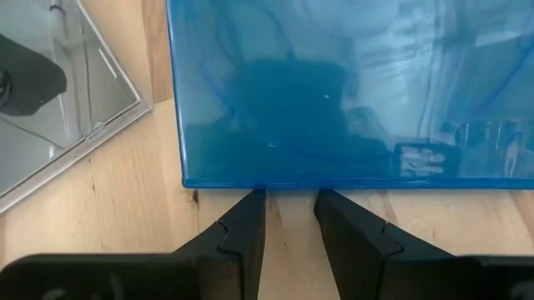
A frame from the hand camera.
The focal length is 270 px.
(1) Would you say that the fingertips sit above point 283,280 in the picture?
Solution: Yes.
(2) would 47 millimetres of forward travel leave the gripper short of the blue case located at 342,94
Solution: No.
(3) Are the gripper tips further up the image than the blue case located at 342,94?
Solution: No.
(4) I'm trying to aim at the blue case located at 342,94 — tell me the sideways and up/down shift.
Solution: Needs 22 millimetres right and 38 millimetres up to point at the blue case located at 342,94.
